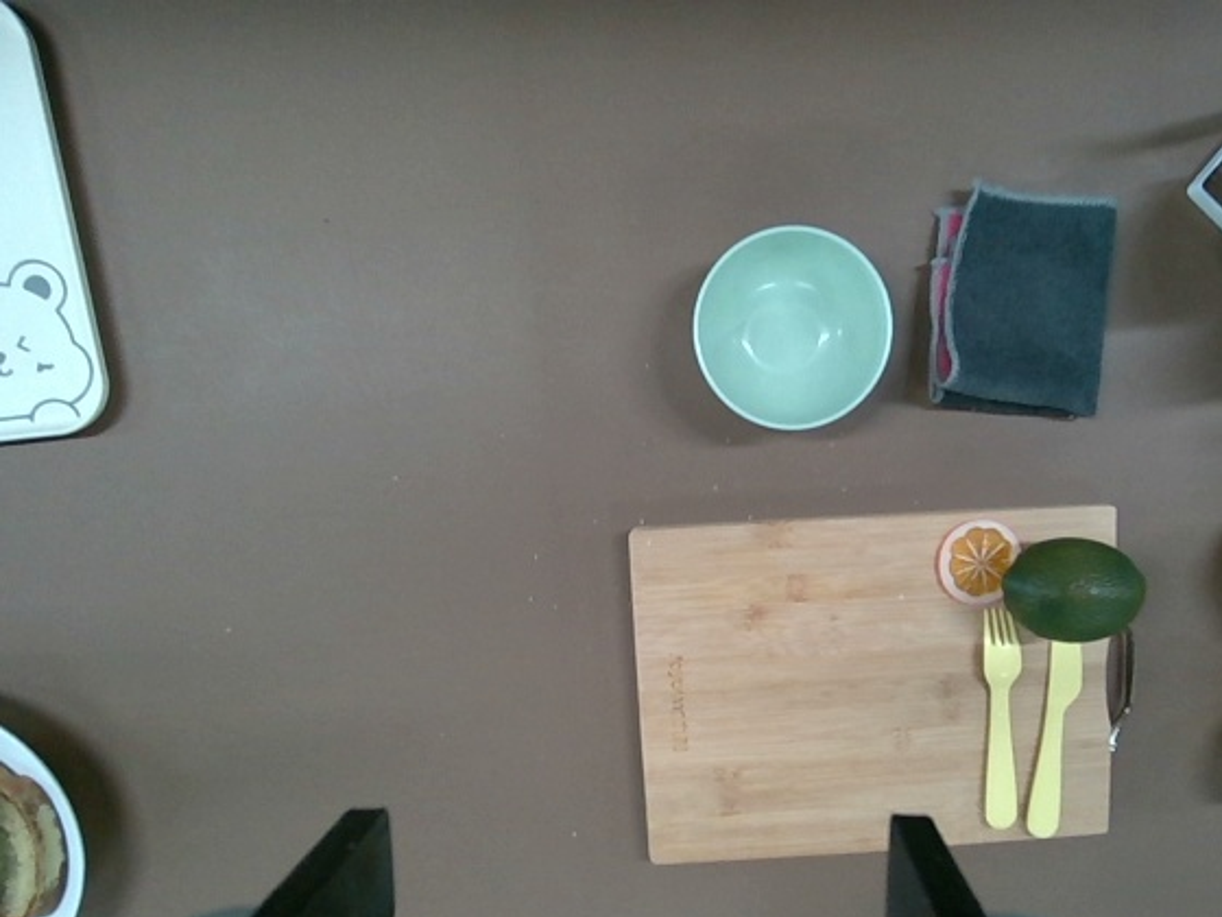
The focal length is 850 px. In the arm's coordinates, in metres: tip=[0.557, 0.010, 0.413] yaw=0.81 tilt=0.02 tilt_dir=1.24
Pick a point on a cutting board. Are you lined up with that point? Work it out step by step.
Cutting board: pixel (808, 656)
Going straight down, the gripper lands at: (671, 552)
Gap right in the image ~ 0.092 m
Gap up in the image ~ -0.073 m
Image right, in the arm's axes = (cos(yaw), sin(yaw)) = (cos(0.81), sin(0.81)) = (0.689, 0.724)
Image up, in the arm's axes = (-sin(yaw), cos(yaw)) = (-0.724, 0.689)
Move = gap right * image right + gap up * image up = 0.092 * (0.689, 0.724) + (-0.073) * (-0.724, 0.689) = (0.116, 0.016) m
Target = tip + move = (0.557, 0.010) + (0.116, 0.016) = (0.673, 0.026) m
Distance to move = sqrt(0.116**2 + 0.016**2) = 0.117 m
Lined up (within 0.02 m)? 0.117 >= 0.02, so no
